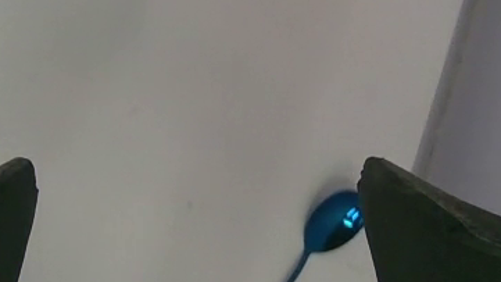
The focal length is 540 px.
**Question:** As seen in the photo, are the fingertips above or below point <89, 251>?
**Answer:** above

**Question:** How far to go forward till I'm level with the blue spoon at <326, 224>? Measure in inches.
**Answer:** 3.8

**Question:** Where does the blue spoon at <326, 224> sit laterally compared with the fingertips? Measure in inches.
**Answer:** 3.6 right

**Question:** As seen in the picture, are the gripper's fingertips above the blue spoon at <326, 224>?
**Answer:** yes

